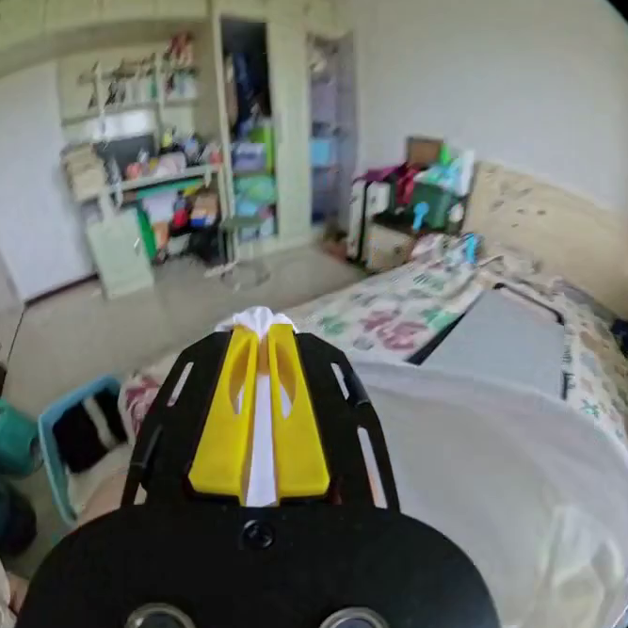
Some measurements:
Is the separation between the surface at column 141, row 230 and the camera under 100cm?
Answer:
Nope
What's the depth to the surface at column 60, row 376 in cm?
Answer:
156
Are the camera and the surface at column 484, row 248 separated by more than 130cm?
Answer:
Yep
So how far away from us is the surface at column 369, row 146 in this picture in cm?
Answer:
336
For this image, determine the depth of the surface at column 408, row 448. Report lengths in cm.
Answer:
70
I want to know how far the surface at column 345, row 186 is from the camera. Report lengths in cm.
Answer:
402
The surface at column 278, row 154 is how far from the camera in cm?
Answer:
316
